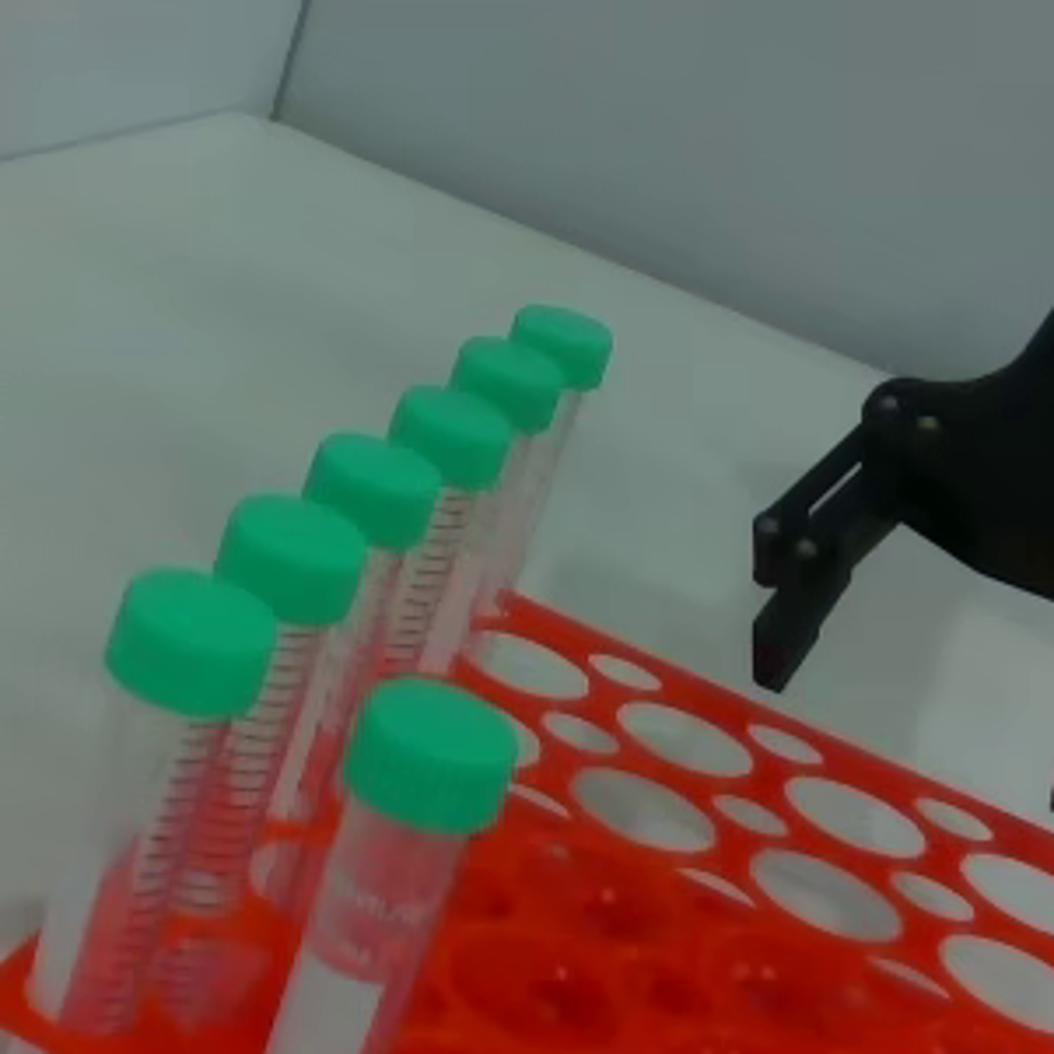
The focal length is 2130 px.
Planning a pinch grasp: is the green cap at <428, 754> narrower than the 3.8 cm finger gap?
yes
